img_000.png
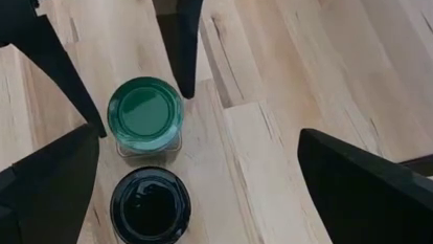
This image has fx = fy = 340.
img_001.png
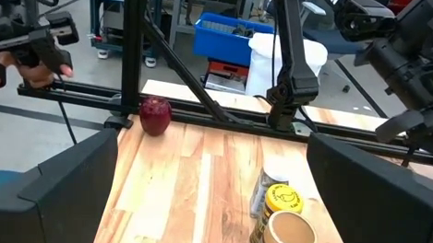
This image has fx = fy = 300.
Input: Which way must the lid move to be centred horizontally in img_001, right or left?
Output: Left
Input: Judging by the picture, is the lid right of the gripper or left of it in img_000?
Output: Left
